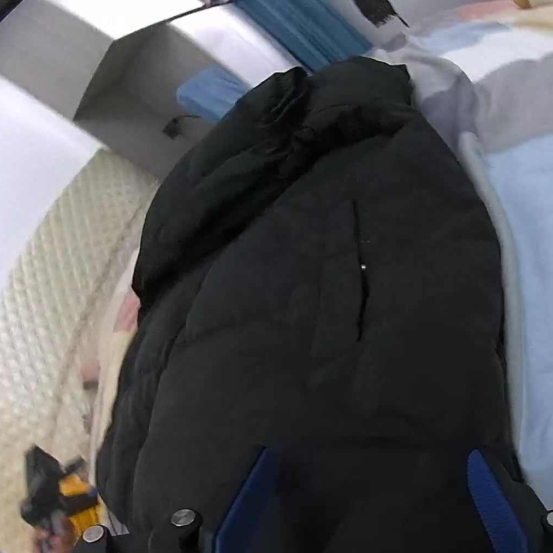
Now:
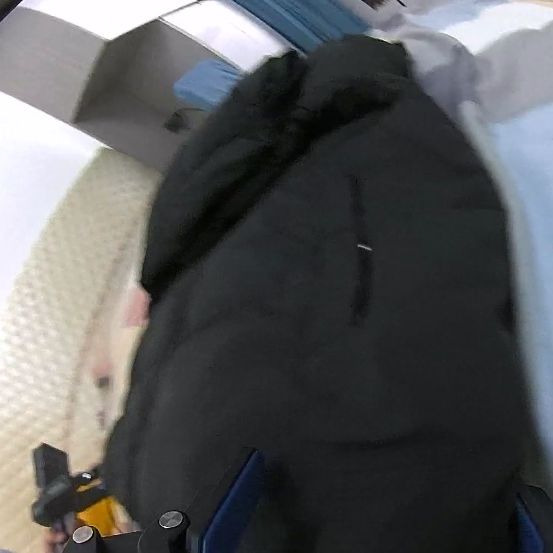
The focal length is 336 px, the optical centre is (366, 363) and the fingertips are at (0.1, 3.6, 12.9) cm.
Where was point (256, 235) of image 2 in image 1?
[258, 247]
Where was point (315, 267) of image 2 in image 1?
[317, 283]
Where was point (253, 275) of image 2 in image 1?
[256, 288]
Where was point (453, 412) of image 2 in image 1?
[445, 422]
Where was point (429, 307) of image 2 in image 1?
[427, 328]
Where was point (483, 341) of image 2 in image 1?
[473, 360]
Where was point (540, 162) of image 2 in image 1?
[531, 194]
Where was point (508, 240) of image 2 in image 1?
[502, 271]
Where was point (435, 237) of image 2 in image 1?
[433, 263]
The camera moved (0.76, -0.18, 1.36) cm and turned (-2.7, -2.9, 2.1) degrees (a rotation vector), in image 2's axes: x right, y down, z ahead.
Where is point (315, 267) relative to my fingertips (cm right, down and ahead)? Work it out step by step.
Match in image 1: (317, 283)
Lens distortion: small
With the camera's turn undone = (317, 283) rotated by (2.7, 2.9, -2.1) degrees = (331, 268)
Shift in x = 331 − 315 = 16 px
Pixels from centre = 331 − 366 = -35 px
Depth = (focal length × move right − pixels from centre × move ahead) / shift = (336 × 0.76 − (-35) × 1.36) / 16 = (255.36 − (-47.6)) / 16 = 302.96 / 16 = 18.9 cm
Right of the camera ≈ -3.0 cm
Down from the camera ≈ -5.6 cm
From the fingertips = (right, down, depth) − fingertips = (-3.0, -5.6, 18.9) − (0.1, 3.6, 12.9) = (-3.1, -9.2, 6.0) cm
Between the fingers? no
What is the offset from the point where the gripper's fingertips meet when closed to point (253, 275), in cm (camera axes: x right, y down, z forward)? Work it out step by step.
Match in image 1: (256, 288)
Lens distortion: small
With the camera's turn undone = (256, 288) rotated by (2.7, 2.9, -2.1) degrees = (270, 276)
Shift in x = 270 − 253 = 17 px
Pixels from centre = 270 − 366 = -96 px
Depth = (focal length × move right − pixels from centre × move ahead) / shift = (336 × 0.76 − (-96) × 1.36) / 17 = (255.36 − (-130.56)) / 17 = 385.92 / 17 = 22.7 cm
Right of the camera ≈ -8.2 cm
Down from the camera ≈ -6.3 cm
From the fingertips = (right, down, depth) − fingertips = (-8.2, -6.3, 22.7) − (0.1, 3.6, 12.9) = (-8.3, -9.9, 9.8) cm
Between the fingers? no
